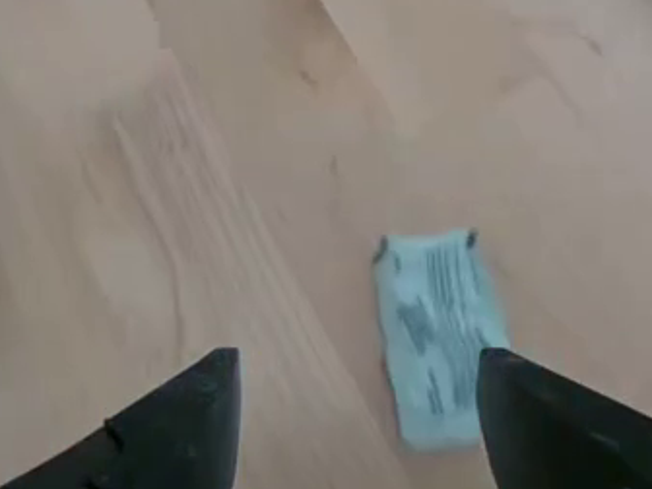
[request] What depth does the camera see point x=189, y=478 at?
[reply] 73 mm
[request] the depth at point x=375, y=253?
[reply] 169 mm
[request] Answer this for the image: point x=162, y=228 closer to the camera than point x=358, y=8? Yes or no?
[reply] yes
[request] Need to know the nearer one: point x=592, y=167 or point x=348, y=383.
[reply] point x=348, y=383
[request] does point x=249, y=181 sit further than 90 mm away from the lens
Yes or no?
[reply] yes
[request] Straight-line distance, point x=348, y=383 to point x=162, y=228?
[reply] 64 mm
[request] Can you measure point x=189, y=478 to point x=358, y=8?
[reply] 160 mm
